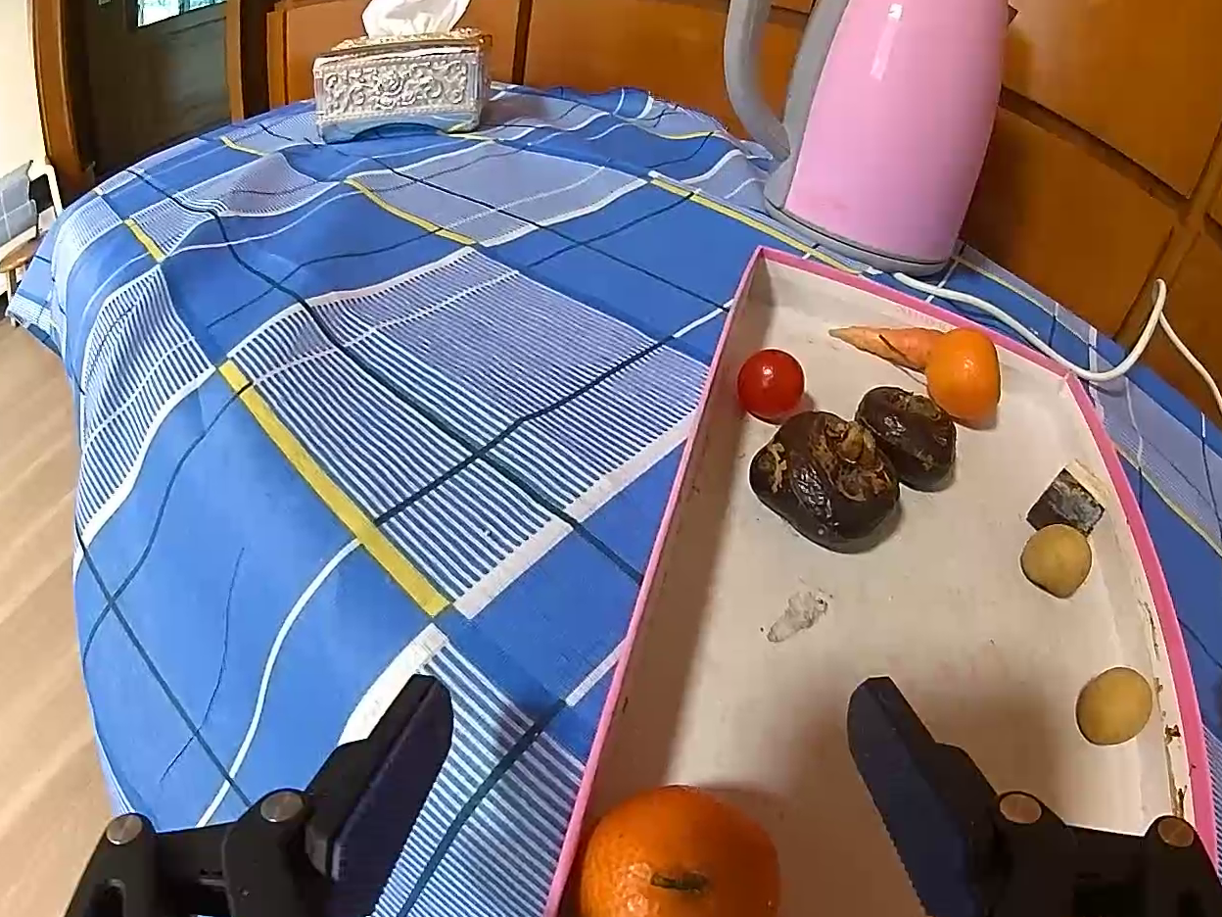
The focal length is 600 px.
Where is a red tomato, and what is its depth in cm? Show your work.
Location: (772, 382)
Endpoints: (762, 420), (779, 348)
Span in the image = sqrt((779 - 762)**2 + (420 - 348)**2) = 74 px
Real span ~ 2.8 cm
Depth = focal length * real span / span in the image = 600 * 2.8 / 74 = 22.7 cm
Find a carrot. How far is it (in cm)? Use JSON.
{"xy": [889, 342], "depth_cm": 26.6}
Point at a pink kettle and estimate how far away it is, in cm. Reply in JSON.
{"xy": [889, 87], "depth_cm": 26.8}
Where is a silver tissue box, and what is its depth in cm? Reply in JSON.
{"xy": [404, 83], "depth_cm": 42.1}
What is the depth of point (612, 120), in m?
0.513
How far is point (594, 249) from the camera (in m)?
0.313
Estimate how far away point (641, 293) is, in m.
0.285
